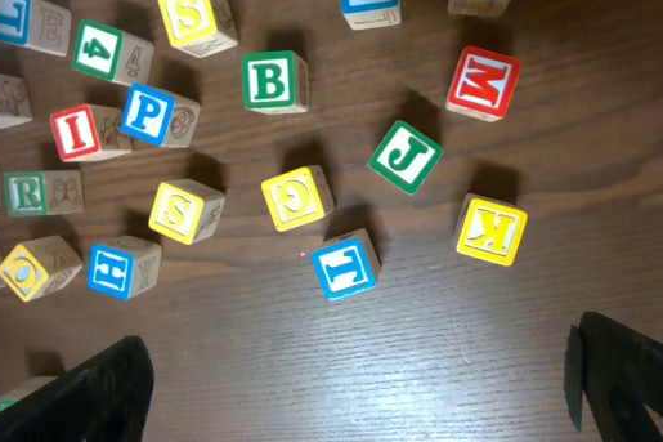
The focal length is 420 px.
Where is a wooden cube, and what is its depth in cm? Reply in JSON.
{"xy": [40, 267], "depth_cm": 27.0}
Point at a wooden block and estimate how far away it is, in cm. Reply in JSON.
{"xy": [189, 204], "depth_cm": 24.7}
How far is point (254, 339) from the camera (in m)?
0.284
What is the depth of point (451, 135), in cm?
24.6
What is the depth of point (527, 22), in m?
0.232
